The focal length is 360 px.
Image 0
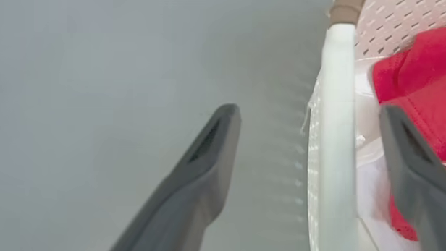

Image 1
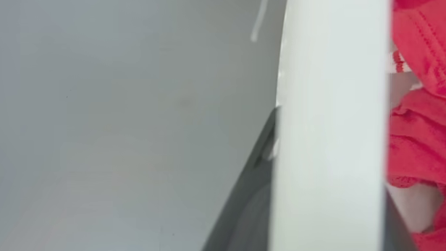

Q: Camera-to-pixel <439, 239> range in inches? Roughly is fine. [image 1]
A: 6
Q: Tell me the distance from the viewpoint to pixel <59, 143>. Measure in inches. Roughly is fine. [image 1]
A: 10
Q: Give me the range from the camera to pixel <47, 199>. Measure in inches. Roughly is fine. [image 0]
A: 10
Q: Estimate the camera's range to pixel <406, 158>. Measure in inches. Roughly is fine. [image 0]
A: 3
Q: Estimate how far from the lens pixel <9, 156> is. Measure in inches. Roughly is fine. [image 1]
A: 11
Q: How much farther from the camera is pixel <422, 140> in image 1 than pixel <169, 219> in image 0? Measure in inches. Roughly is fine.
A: 3
